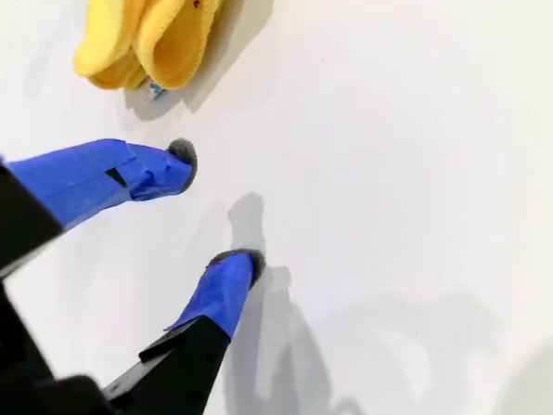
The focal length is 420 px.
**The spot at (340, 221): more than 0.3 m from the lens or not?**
no

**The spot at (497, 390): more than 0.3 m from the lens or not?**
no

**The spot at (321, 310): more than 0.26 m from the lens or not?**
no

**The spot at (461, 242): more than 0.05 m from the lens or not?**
yes

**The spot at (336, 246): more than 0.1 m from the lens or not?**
yes

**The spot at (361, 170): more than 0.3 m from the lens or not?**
no

